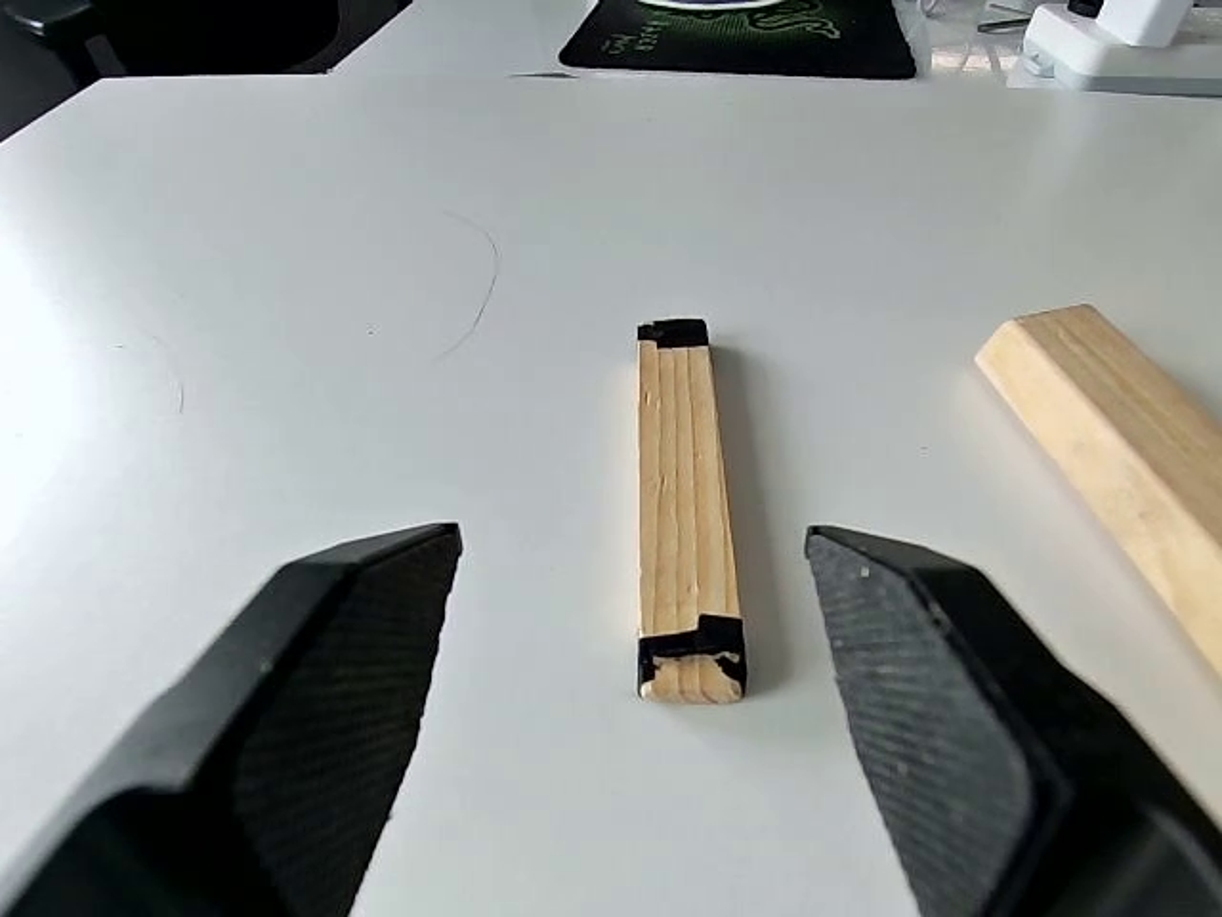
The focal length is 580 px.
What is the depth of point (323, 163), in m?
0.300
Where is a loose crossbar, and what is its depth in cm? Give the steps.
Position in the image: (688, 505)
Edge pixels: (638, 511), (730, 511)
Size in pixels = 730 - 638 = 92 px
True size ~ 2.4 cm
Depth = focal length * true size / size in pixels = 580 * 2.4 / 92 = 15.1 cm
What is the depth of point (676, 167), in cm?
29.4
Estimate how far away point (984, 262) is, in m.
0.239
